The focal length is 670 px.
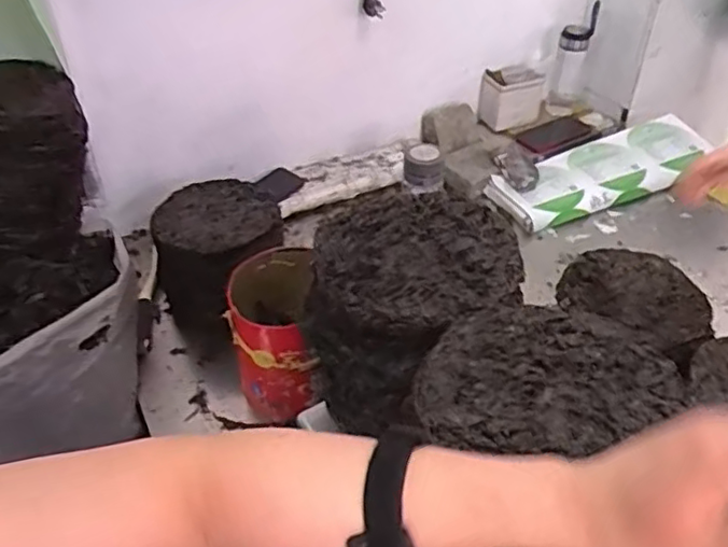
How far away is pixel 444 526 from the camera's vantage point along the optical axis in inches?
13.47

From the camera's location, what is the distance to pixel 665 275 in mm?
918

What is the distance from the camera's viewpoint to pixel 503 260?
621 mm

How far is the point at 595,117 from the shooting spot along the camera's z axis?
4.703 ft

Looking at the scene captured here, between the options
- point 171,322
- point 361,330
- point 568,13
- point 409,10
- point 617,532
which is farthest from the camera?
point 568,13

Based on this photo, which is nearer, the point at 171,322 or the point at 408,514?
the point at 408,514

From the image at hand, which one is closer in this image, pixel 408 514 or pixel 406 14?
pixel 408 514

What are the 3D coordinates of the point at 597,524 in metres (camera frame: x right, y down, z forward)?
(0.109, 0.117, 0.312)

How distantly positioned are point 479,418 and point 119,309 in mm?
620

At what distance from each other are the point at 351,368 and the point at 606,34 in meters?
1.03

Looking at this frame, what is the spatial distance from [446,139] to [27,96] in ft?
2.53

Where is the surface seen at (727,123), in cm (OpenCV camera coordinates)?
(87.9, -36.3, 162.2)

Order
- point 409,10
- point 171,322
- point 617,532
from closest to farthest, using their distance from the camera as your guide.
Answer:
point 617,532 → point 171,322 → point 409,10

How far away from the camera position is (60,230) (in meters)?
1.02

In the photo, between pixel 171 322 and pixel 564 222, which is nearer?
pixel 171 322

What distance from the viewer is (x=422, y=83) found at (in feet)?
4.47

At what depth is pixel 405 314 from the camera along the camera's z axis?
1.902 ft

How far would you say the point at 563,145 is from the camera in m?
1.39

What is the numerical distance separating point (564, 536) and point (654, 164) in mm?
1154

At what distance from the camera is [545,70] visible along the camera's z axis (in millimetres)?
1425

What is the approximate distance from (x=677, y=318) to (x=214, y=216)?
0.66 m

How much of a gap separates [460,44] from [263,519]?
3.885 ft

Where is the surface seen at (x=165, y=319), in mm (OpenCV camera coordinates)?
(-319, 74, 1078)
